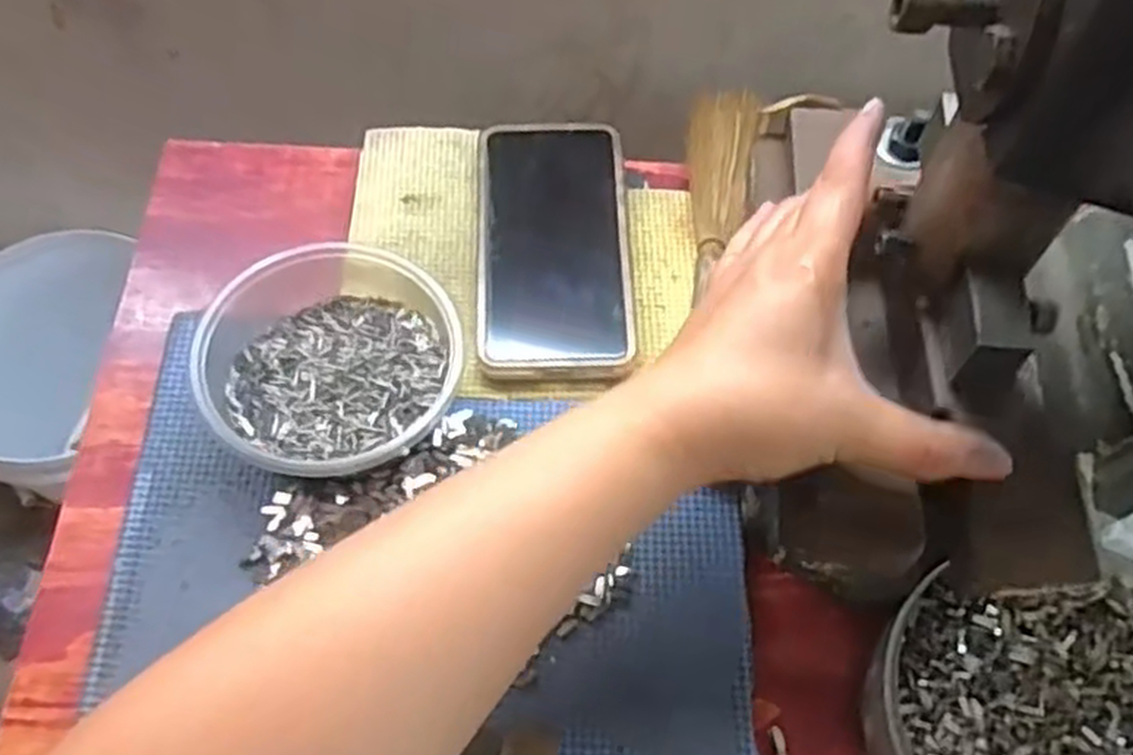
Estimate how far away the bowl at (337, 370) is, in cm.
41.3
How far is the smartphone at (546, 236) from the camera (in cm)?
46.7
